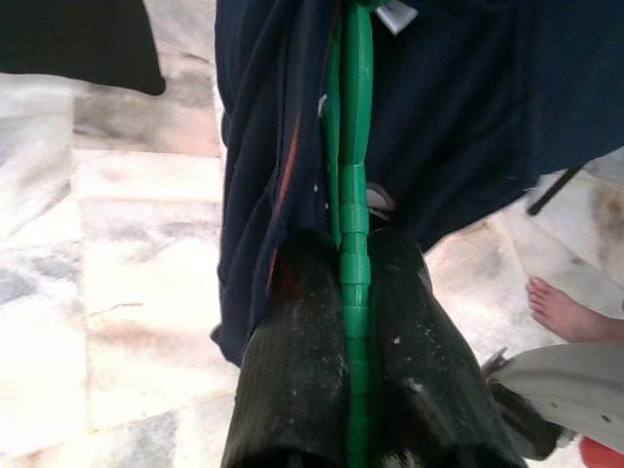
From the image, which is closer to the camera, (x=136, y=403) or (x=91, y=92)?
(x=136, y=403)

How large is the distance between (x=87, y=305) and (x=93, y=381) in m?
0.134

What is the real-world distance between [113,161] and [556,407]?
2.795 feet

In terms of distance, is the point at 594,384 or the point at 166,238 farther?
the point at 166,238

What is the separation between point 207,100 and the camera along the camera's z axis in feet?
2.998

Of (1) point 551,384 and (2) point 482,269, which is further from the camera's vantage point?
(2) point 482,269

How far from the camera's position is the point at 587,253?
3.059 ft

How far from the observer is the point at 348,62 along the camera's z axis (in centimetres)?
8.7

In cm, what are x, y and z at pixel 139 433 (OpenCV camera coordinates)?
(-28.4, 32.3, 64.0)

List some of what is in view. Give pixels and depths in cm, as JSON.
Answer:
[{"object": "green bar", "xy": [353, 244], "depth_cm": 7.8}]

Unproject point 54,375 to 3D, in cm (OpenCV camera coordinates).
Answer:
(-43.4, 23.2, 65.3)

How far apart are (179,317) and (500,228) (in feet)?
2.424

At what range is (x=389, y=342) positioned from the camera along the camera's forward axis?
0.197ft

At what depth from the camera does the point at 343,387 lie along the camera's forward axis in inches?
2.25

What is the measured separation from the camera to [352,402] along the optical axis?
0.199 ft

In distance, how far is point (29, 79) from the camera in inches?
34.03

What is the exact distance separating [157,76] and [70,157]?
0.265 metres

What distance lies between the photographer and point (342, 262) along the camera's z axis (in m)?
0.076
